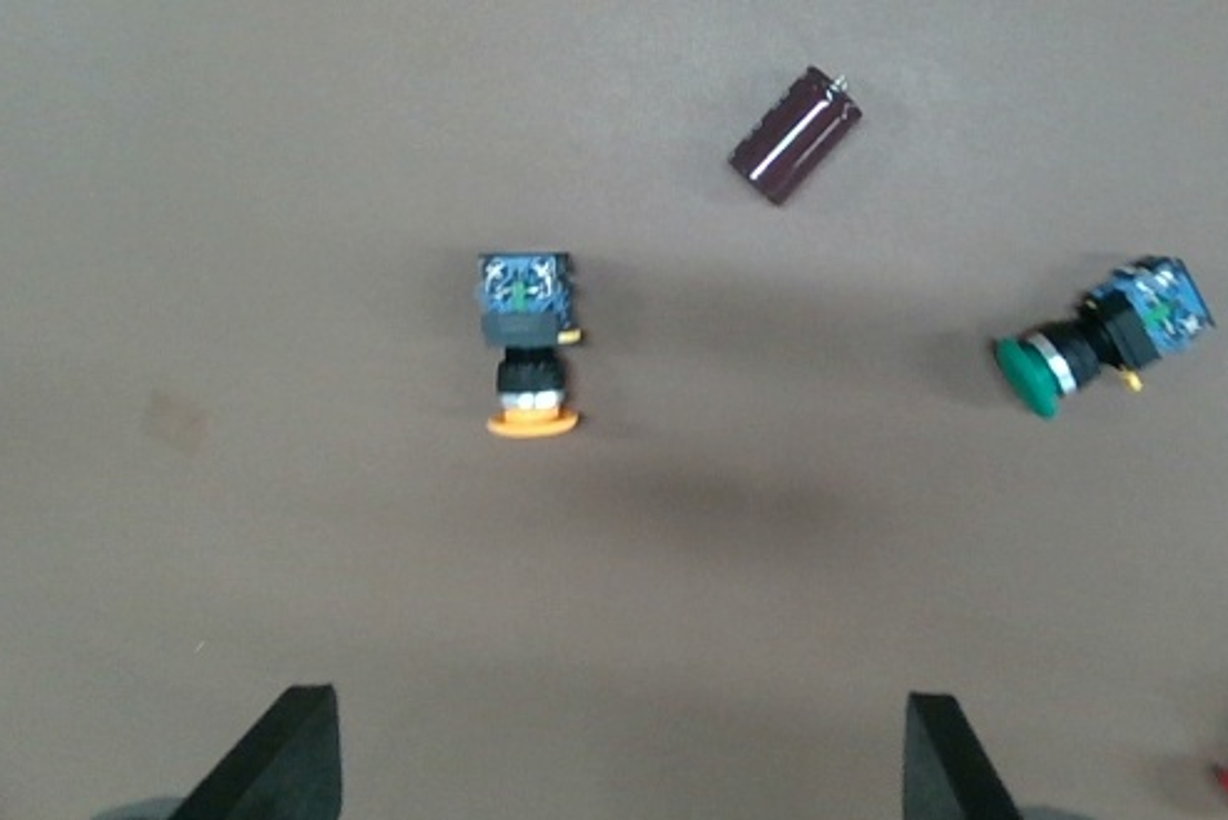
* **depth reading for the dark cylinder located at (805, 123) (mm):** 384
* **the dark cylinder located at (805, 123) span (mm):** 54
* **width of the dark cylinder located at (805, 123) (mm):** 28
